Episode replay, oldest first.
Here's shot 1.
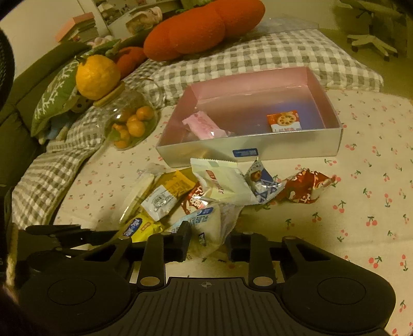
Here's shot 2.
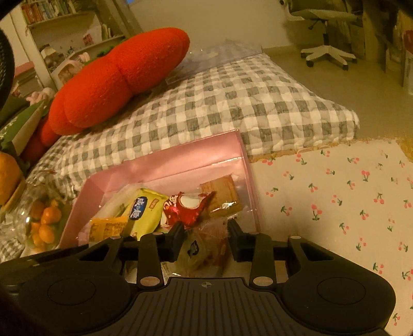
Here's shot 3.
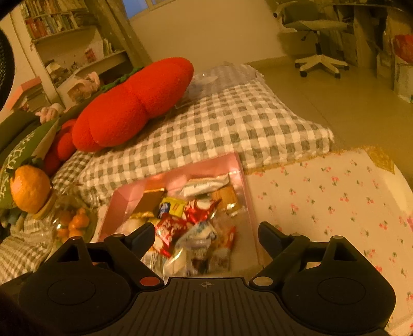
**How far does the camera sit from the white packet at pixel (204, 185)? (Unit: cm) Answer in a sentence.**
In camera coordinates, the white packet at pixel (204, 185) has a depth of 29.4 cm.

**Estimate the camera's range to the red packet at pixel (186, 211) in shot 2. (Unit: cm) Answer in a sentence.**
From where the picture was taken, the red packet at pixel (186, 211) in shot 2 is about 17.8 cm away.

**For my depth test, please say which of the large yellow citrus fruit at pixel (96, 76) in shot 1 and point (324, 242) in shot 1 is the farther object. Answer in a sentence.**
Given the large yellow citrus fruit at pixel (96, 76) in shot 1 and point (324, 242) in shot 1, the farther one from the lens is the large yellow citrus fruit at pixel (96, 76) in shot 1.

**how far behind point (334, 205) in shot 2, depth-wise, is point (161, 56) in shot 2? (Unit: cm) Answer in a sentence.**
Point (161, 56) in shot 2 sits deeper in the scene than point (334, 205) in shot 2, by 10.4 cm.

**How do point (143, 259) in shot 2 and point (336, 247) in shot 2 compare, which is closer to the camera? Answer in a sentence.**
Checking point (143, 259) in shot 2 against point (336, 247) in shot 2, the one with less depth is point (143, 259) in shot 2.

